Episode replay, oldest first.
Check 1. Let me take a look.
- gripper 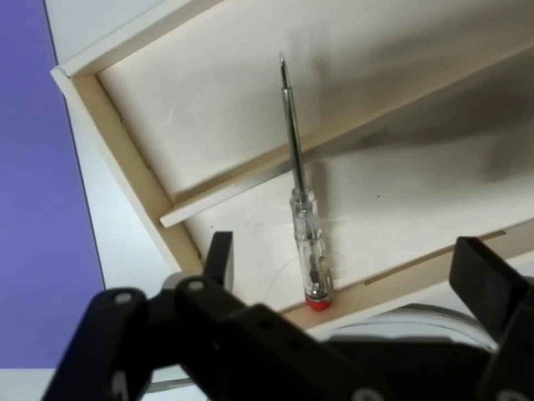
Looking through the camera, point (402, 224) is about 0.225 meters away.
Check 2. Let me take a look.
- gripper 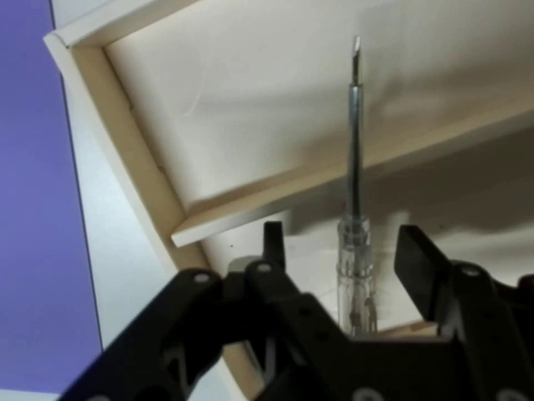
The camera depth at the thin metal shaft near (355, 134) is 0.137 meters.
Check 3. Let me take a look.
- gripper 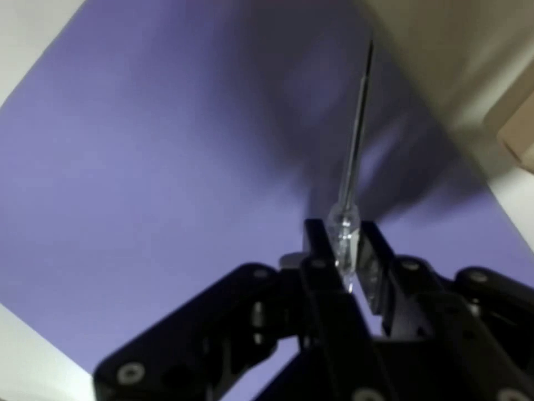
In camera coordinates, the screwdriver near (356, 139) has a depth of 0.162 meters.
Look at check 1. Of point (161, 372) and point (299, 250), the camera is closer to point (299, 250).
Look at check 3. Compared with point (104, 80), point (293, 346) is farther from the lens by 0.051 meters.
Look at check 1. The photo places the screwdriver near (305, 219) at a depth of 0.202 meters.
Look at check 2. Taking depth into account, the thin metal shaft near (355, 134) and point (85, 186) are 0.128 meters apart.
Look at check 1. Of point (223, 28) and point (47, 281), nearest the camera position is point (223, 28).
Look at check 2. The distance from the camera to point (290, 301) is 0.099 meters.
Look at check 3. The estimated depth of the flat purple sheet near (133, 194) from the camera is 0.195 meters.
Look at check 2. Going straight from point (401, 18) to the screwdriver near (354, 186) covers 0.066 meters.
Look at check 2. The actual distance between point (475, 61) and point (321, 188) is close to 0.076 meters.
